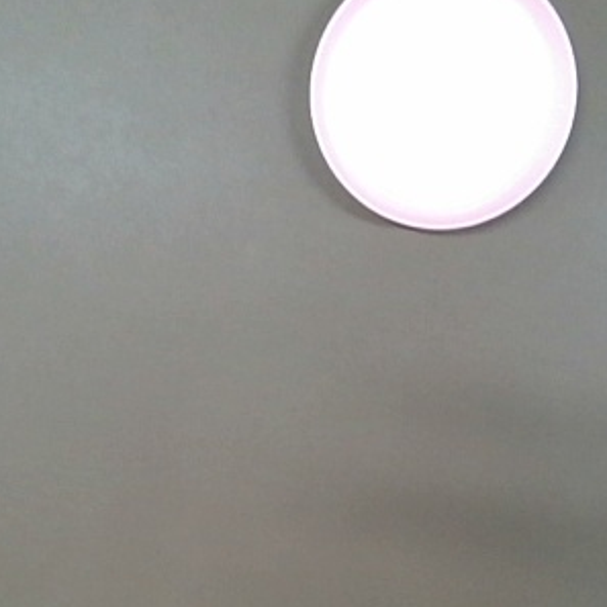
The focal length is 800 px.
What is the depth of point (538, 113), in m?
0.608
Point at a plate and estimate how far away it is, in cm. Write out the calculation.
Position in the image: (442, 84)
Edges: (311, 90), (575, 90)
Apparent size = 575 - 311 = 264 px
Physical size ≈ 19.9 cm
Depth = focal length * physical size / apparent size = 800 * 19.9 / 264 = 60.3 cm
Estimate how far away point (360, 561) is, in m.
0.684
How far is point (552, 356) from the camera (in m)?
0.651
